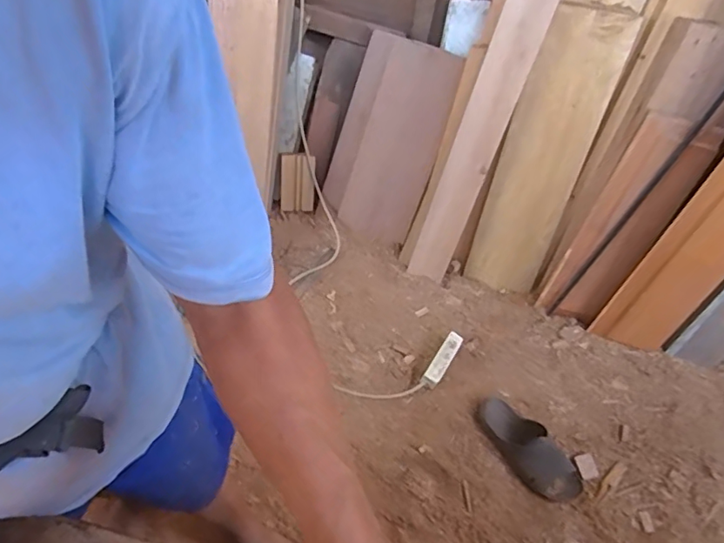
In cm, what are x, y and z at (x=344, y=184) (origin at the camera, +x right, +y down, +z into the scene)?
(-5.8, -26.6, 162.7)

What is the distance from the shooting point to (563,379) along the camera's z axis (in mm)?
1460

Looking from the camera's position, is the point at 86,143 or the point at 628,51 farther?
the point at 628,51

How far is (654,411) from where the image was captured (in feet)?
4.753

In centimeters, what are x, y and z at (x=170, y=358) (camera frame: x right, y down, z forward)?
(-21.0, 9.5, 56.1)

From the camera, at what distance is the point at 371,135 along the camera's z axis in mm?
1557

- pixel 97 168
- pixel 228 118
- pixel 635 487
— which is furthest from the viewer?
pixel 635 487

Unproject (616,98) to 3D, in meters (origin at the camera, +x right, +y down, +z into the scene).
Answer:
(0.606, -0.415, 1.329)

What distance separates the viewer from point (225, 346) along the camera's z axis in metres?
0.369

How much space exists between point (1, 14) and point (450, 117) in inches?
51.56

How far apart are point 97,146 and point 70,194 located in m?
0.032

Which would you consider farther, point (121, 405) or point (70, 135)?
point (121, 405)

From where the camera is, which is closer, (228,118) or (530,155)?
(228,118)

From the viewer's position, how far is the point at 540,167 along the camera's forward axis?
144.5 cm

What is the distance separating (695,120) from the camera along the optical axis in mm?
1255

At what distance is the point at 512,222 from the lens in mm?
1531

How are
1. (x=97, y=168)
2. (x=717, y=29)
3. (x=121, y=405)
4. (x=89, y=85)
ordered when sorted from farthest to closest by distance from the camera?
(x=717, y=29), (x=121, y=405), (x=97, y=168), (x=89, y=85)

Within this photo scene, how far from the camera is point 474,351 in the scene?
1463mm

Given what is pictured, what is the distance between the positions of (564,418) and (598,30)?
0.922 m

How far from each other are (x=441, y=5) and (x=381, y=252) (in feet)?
2.254

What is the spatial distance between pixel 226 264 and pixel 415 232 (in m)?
1.259

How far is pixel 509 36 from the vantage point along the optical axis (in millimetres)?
1150

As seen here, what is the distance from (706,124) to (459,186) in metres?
0.553
